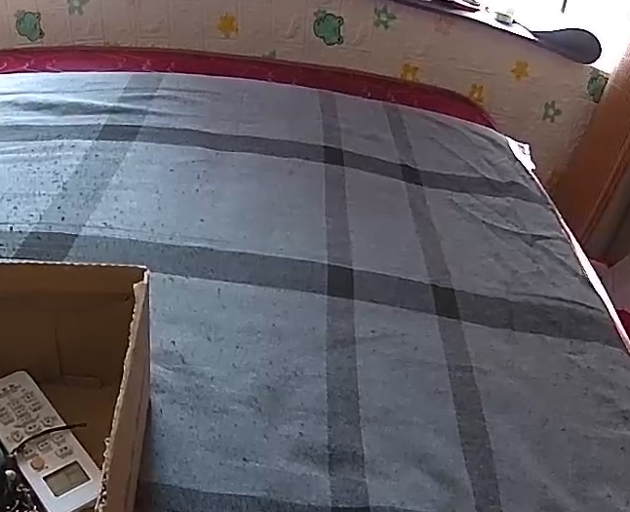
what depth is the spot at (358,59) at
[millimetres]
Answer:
1398 millimetres
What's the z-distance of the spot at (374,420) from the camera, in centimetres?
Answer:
47.1 centimetres
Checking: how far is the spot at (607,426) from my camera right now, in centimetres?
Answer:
51.9 centimetres
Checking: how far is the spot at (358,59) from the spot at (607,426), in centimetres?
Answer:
108.2 centimetres
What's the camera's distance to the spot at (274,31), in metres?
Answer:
1.353 metres
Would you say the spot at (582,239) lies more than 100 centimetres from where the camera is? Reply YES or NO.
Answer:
YES
